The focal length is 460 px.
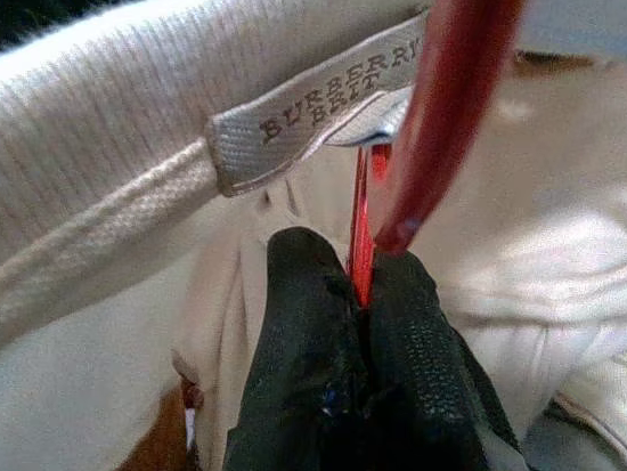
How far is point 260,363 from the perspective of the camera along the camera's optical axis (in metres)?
0.066

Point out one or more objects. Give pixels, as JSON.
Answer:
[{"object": "red hanger", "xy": [449, 78]}]

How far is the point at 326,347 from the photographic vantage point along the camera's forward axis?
6.2cm

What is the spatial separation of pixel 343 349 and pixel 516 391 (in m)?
0.137

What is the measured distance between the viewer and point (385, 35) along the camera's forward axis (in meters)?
0.068

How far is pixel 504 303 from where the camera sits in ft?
0.579

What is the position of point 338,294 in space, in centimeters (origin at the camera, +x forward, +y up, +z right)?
(6.7, -0.9, 0.4)

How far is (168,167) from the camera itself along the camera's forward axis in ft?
0.222

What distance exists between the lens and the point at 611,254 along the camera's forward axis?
0.166 m

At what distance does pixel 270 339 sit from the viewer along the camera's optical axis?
0.218ft

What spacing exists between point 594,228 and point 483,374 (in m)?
0.133

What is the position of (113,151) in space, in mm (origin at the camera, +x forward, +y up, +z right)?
(63, 12, -28)

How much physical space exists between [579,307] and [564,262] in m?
0.018

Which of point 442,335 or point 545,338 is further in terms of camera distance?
point 545,338

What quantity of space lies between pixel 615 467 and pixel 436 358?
0.515 ft

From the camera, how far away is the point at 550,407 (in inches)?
6.69

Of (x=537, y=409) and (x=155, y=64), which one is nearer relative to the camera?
(x=155, y=64)
